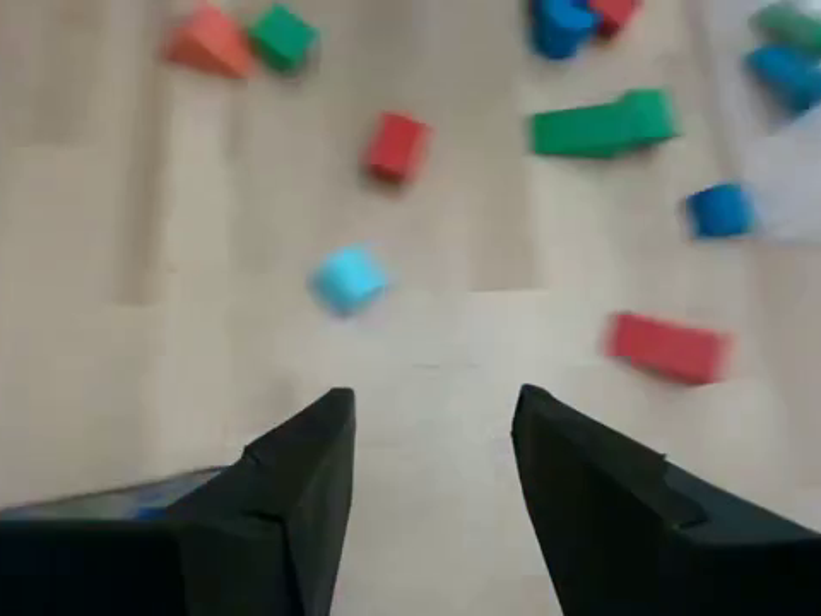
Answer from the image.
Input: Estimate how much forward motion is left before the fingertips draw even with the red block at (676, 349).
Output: 20.5 centimeters
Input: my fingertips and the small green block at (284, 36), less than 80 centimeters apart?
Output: yes
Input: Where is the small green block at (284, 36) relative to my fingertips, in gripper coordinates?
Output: 7.8 centimeters to the left / 9.5 centimeters up / 29.4 centimeters forward
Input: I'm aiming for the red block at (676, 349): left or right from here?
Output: right
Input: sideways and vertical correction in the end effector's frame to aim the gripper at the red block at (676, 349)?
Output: 15.9 centimeters to the right / 8.2 centimeters down
